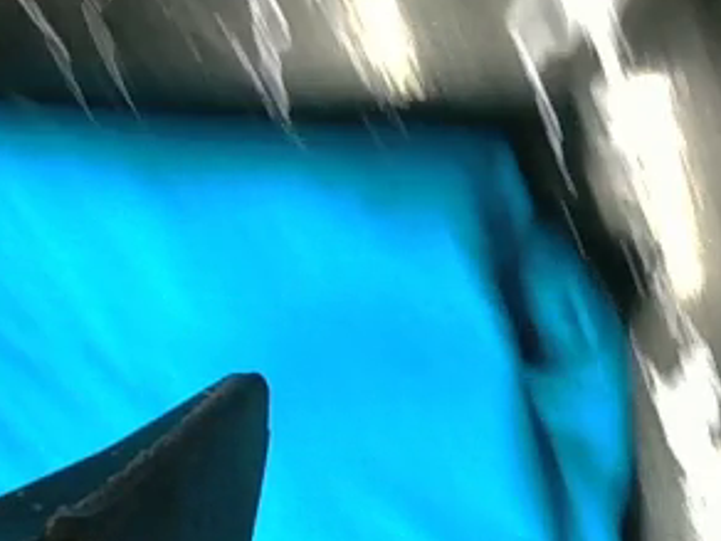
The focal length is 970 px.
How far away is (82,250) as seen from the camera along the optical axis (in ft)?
0.82

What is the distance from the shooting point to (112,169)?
8.83 inches

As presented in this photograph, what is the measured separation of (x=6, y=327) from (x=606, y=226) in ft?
0.58

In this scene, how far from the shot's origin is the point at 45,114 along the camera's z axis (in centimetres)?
25.3

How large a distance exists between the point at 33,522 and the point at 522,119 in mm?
118

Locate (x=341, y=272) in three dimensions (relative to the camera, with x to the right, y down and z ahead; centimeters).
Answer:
(-0.3, 0.1, 20.2)

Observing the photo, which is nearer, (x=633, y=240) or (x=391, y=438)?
(x=633, y=240)

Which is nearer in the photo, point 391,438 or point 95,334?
point 391,438

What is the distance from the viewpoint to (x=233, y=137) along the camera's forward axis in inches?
8.38

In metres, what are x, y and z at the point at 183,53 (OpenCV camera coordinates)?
(-0.038, -0.048, 0.222)

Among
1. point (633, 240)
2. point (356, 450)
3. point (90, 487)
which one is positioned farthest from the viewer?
point (356, 450)

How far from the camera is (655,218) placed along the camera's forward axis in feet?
0.58

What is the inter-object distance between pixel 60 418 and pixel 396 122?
158 millimetres

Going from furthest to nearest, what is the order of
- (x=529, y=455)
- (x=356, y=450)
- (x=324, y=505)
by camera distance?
(x=324, y=505) > (x=356, y=450) > (x=529, y=455)

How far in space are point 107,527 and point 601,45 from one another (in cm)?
11.3

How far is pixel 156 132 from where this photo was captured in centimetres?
22.5

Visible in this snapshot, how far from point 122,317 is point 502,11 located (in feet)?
0.44

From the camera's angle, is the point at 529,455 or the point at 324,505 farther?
the point at 324,505

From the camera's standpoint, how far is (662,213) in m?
0.17

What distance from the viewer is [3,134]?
0.25m

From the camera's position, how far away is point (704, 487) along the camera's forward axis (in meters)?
0.21

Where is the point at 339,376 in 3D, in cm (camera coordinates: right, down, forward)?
(-0.4, 2.4, 22.2)

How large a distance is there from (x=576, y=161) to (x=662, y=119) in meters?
0.02
